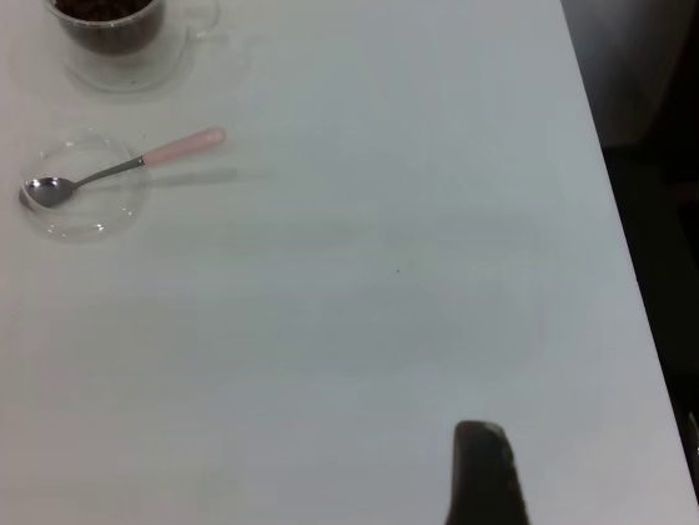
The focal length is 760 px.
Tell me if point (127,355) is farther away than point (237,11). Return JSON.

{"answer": false}

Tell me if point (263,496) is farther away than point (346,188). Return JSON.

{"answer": false}

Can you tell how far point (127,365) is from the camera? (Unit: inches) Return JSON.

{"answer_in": 19.1}

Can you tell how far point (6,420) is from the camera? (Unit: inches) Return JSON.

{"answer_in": 18.3}

